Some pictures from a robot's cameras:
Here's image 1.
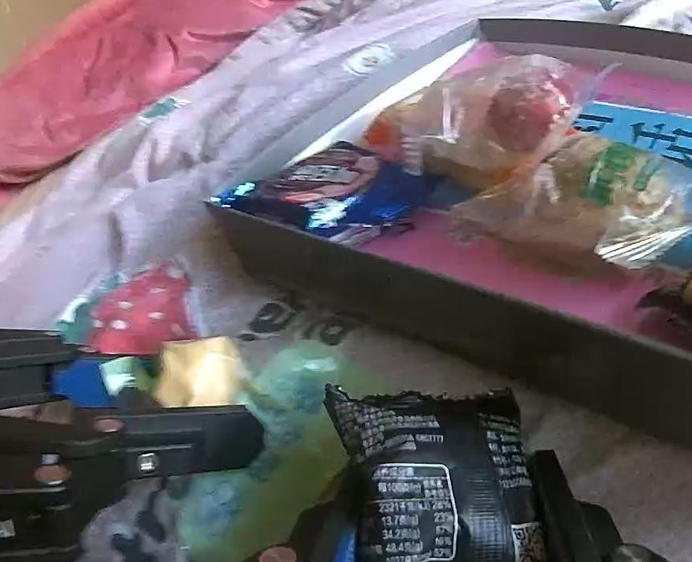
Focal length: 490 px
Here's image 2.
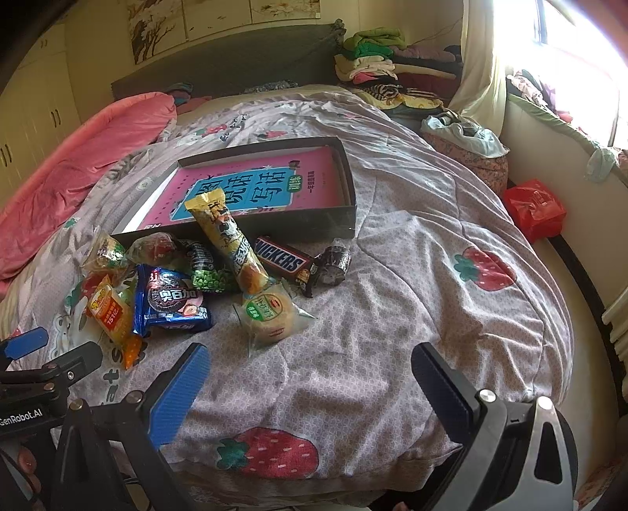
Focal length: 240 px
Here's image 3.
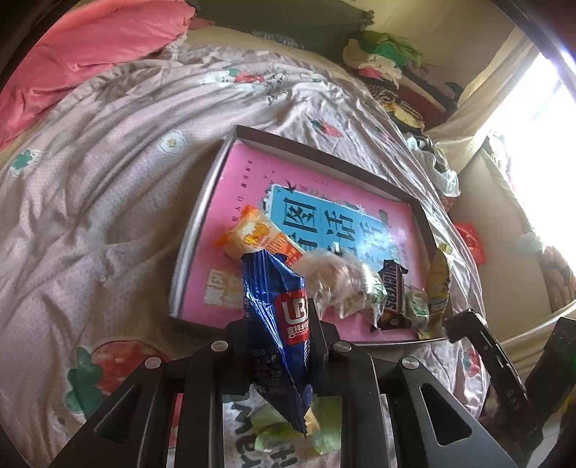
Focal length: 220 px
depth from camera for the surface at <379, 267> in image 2 21.6 centimeters.
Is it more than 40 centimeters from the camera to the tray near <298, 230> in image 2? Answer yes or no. No.
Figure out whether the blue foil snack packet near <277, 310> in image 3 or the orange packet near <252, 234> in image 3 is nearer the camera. The blue foil snack packet.
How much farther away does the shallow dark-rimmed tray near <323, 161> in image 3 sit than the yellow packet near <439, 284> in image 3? 7.3 centimeters.
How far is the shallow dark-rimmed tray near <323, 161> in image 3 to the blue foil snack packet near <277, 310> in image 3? 25.4 centimeters.
